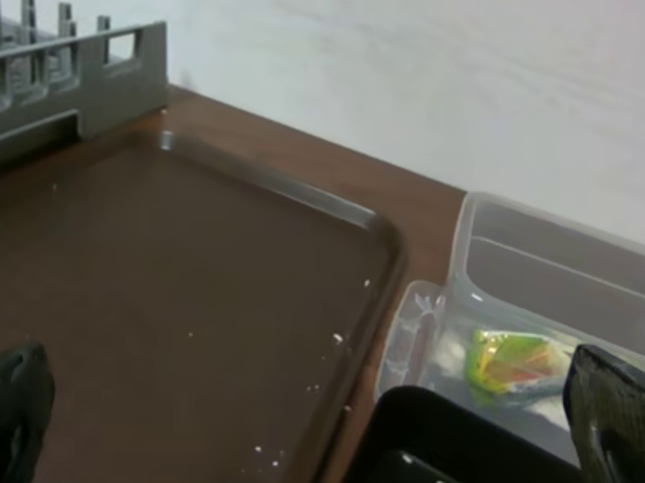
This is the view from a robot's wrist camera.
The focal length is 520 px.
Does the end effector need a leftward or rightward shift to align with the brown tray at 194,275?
left
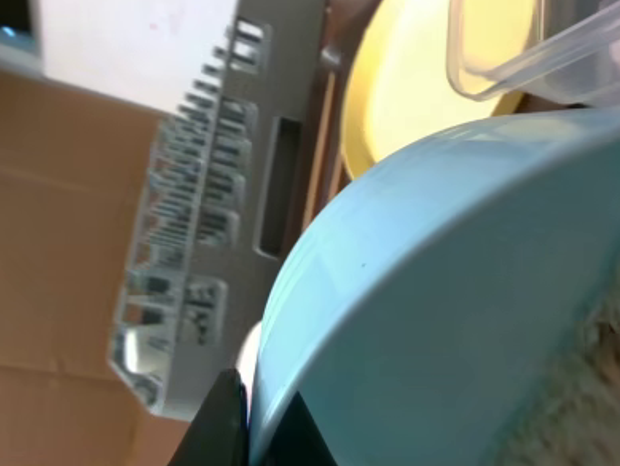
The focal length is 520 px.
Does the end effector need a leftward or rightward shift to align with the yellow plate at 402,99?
right
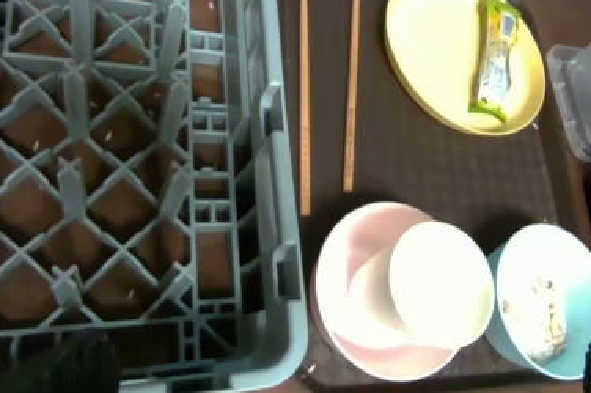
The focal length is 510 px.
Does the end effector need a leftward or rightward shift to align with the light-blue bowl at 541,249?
right
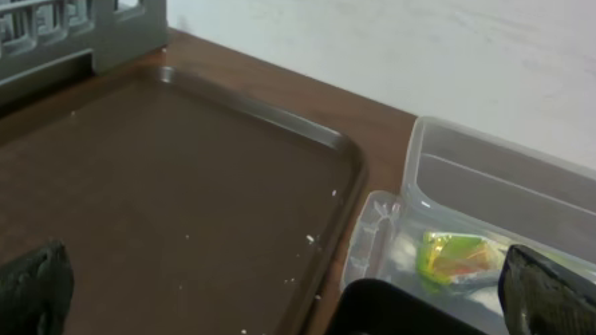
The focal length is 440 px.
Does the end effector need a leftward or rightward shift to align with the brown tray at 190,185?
left
